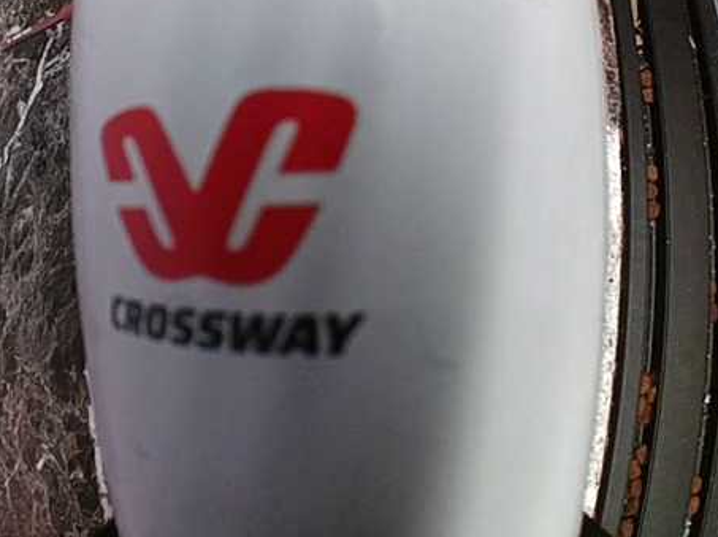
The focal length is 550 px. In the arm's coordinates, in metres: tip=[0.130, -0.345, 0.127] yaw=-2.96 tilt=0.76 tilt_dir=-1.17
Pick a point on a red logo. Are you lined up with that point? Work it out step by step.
Red logo: pixel (202, 214)
Going straight down, the gripper lands at: (347, 497)
Error right in the picture ~ 0.000 m
Error up in the picture ~ 0.037 m
Picture right, in the arm's axes = (cos(yaw), sin(yaw)) = (cos(-2.96), sin(-2.96)) = (-0.984, -0.181)
Picture up, in the arm's axes = (-sin(yaw), cos(yaw)) = (0.181, -0.984)
Move = error right * picture right + error up * picture up = 0.000 * (-0.984, -0.181) + 0.037 * (0.181, -0.984) = (0.007, -0.036) m
New position = tip + move = (0.130, -0.345) + (0.007, -0.036) = (0.137, -0.381) m
Distance to move = sqrt(0.007**2 + (-0.036)**2) = 0.037 m
Lined up (within 0.02 m)? 0.037 >= 0.02, so no
